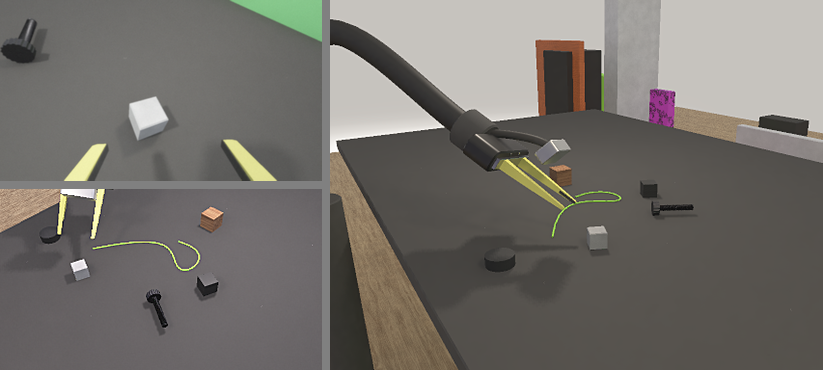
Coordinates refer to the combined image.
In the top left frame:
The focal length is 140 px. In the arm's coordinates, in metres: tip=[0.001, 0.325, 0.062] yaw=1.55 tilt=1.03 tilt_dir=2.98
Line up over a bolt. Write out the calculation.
Bolt: pixel (20, 46)
Spot straight below the gripper: (147, 168)
Error right in the picture ≈ -0.156 m
Error up in the picture ≈ 0.121 m
Picture right, in the arm's axes = (cos(yaw), sin(yaw)) = (cos(1.55), sin(1.55)) = (0.021, 1.000)
Picture up, in the arm's axes = (-sin(yaw), cos(yaw)) = (-1.000, 0.021)
Move = error right × picture right + error up × picture up = -0.156 × (0.021, 1.000) + 0.121 × (-1.000, 0.021) = (-0.124, -0.153) m
Target = tip + move = (0.001, 0.325) + (-0.124, -0.153) = (-0.123, 0.172) m
Length of the move = √((-0.124)² + (-0.153)²) = 0.197 m
Already lined up (within 0.02 m)? 0.197 ≥ 0.02, so no
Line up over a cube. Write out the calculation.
Cube: pixel (147, 117)
Spot straight below the gripper: (147, 168)
Error right in the picture ≈ -0.006 m
Error up in the picture ≈ 0.038 m
Picture right, in the arm's axes = (cos(yaw), sin(yaw)) = (cos(1.55), sin(1.55)) = (0.021, 1.000)
Picture up, in the arm's axes = (-sin(yaw), cos(yaw)) = (-1.000, 0.021)
Move = error right × picture right + error up × picture up = -0.006 × (0.021, 1.000) + 0.038 × (-1.000, 0.021) = (-0.038, -0.005) m
Target = tip + move = (0.001, 0.325) + (-0.038, -0.005) = (-0.037, 0.320) m
Length of the move = √((-0.038)² + (-0.005)²) = 0.038 m
Already lined up (within 0.02 m)? 0.038 ≥ 0.02, so no
